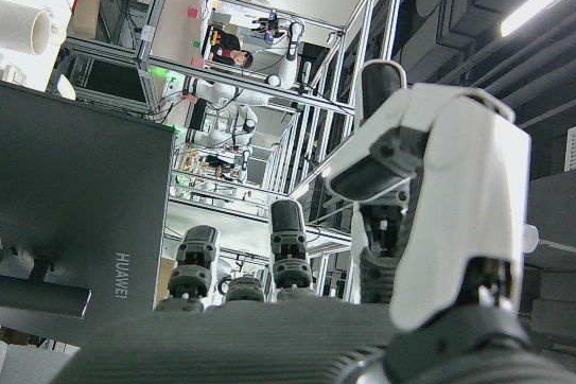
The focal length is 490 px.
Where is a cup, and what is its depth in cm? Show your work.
Pixel: (14, 25)
Edges: (12, 49), (22, 5)
Apparent size = √((22 − 12)² + (49 − 5)²) = 45 px
Physical size ≈ 8.1 cm
Depth = focal length × physical size ÷ apparent size = 490 × 8.1 ÷ 45 = 88.2 cm
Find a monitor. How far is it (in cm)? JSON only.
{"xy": [70, 174], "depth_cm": 59.7}
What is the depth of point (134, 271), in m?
0.697
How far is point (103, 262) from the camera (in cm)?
69.3
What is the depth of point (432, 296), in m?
0.114
